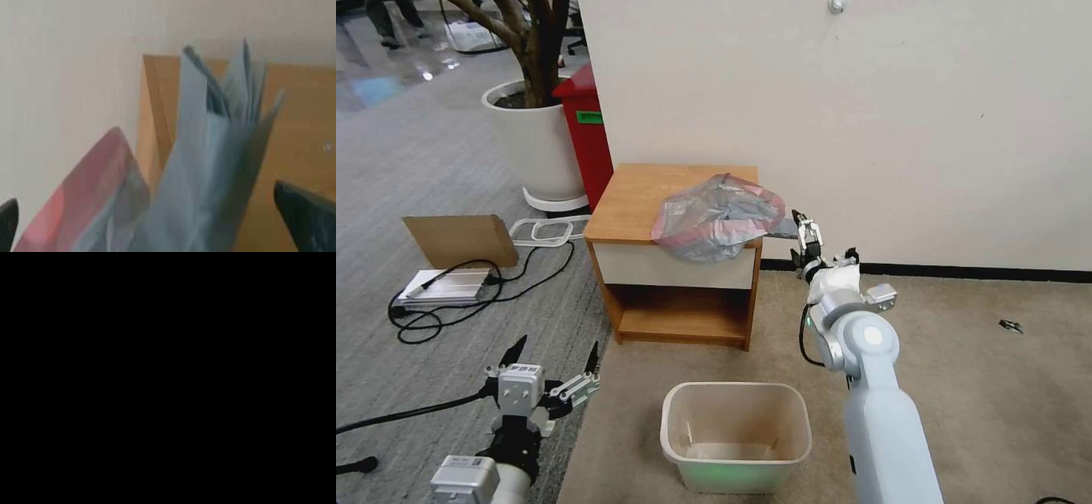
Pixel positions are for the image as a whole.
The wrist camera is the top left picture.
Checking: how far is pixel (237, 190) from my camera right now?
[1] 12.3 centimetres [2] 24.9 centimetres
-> 1
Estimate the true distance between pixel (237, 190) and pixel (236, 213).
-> 0.9 centimetres.
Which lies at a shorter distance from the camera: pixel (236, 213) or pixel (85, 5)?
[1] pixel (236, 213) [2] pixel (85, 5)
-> 1
